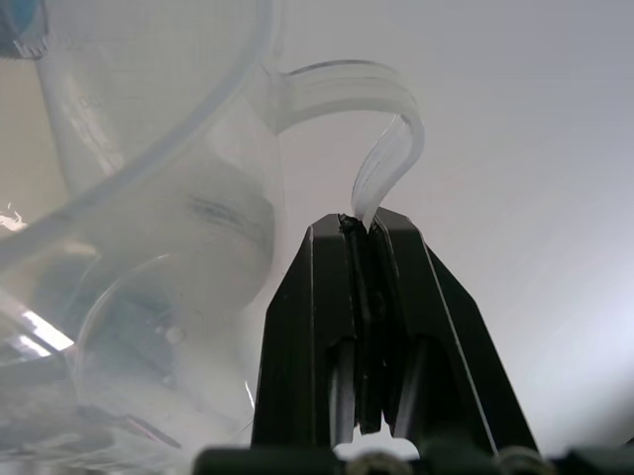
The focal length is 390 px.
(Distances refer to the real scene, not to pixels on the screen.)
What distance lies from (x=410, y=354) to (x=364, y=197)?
0.034 meters

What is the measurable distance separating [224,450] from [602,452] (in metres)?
0.052

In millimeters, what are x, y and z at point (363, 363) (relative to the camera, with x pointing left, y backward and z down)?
(-7, -63, 21)

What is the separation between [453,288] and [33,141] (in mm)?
140

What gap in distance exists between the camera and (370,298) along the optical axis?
0.066 metres

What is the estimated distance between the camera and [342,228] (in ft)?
0.240

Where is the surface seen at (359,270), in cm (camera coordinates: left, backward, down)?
(-0.7, -7.0, 0.6)

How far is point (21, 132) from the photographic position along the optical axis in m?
0.129

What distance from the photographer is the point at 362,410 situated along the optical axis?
6.6 centimetres

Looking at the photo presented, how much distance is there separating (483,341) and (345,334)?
21mm

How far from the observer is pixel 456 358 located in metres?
0.056

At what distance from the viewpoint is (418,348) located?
0.058 m

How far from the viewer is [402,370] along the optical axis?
0.199 ft

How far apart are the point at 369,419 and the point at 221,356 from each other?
0.282 feet

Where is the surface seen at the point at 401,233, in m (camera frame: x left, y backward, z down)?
(-0.015, -0.070, 0.000)

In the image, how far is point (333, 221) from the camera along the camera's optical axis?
7.5 centimetres

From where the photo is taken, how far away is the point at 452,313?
0.062 metres
